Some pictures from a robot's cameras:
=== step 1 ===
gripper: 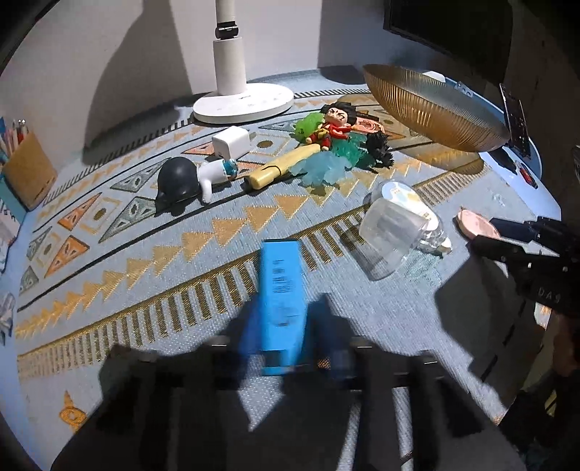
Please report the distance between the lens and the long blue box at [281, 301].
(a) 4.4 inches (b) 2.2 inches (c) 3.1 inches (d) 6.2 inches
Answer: a
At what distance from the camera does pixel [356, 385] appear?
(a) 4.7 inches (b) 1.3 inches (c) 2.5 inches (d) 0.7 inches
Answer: c
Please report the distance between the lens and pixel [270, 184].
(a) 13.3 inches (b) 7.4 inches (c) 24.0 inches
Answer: b
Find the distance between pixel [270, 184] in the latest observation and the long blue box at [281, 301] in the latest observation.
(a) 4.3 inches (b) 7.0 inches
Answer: a
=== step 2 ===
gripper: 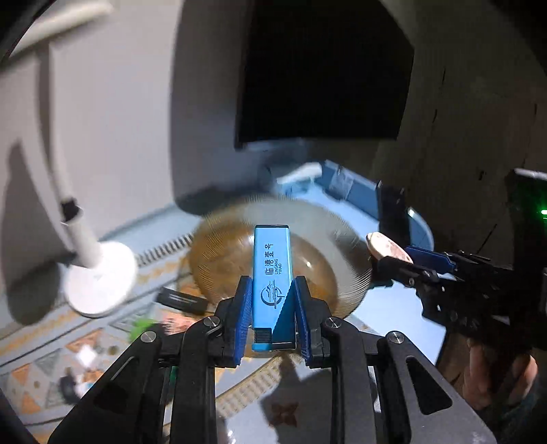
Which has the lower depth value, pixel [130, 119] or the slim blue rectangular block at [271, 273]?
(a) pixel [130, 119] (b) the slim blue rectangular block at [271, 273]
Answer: b
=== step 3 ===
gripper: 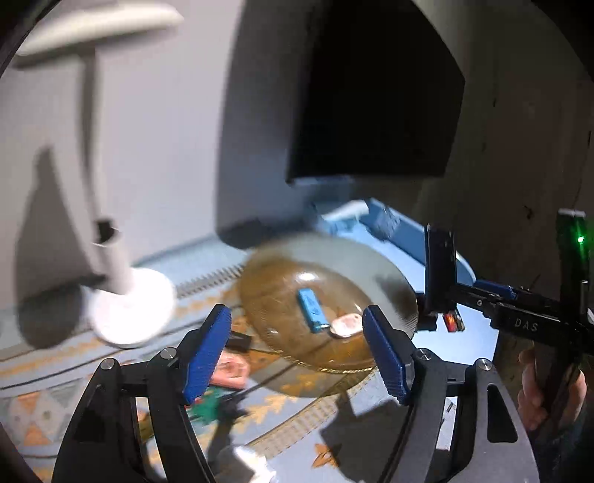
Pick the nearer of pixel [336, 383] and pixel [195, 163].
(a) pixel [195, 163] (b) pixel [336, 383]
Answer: b
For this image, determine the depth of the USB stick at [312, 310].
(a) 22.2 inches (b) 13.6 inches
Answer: b
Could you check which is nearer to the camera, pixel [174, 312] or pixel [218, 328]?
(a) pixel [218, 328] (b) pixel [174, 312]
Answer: a
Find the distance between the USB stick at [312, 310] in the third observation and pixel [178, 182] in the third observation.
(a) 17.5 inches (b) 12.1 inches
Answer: b
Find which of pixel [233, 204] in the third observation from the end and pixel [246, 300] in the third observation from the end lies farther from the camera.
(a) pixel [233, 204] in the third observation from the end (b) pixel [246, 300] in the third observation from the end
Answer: a
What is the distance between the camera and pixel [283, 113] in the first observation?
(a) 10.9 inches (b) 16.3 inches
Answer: a
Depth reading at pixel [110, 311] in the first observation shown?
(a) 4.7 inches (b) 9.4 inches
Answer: a
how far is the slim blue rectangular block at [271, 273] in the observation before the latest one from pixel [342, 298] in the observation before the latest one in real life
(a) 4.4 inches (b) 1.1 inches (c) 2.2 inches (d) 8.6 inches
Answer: d
